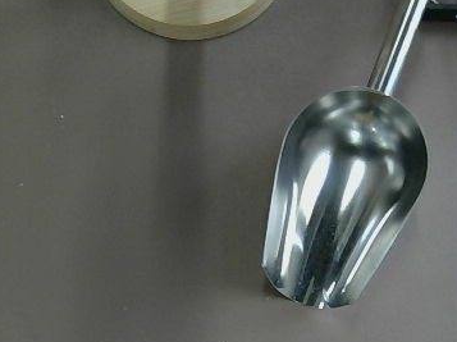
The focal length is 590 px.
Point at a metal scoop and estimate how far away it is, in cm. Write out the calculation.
Location: (351, 168)
Opposite edges: (313, 104), (426, 163)
Size in pixels = √((426 − 313)² + (163 − 104)²) = 127 px
Physical size ≈ 8.4 cm
Depth = focal length × physical size ÷ size in pixels = 590 × 8.4 ÷ 127 = 39.0 cm
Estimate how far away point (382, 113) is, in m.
0.39
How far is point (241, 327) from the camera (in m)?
0.41
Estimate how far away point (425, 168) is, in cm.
38.5
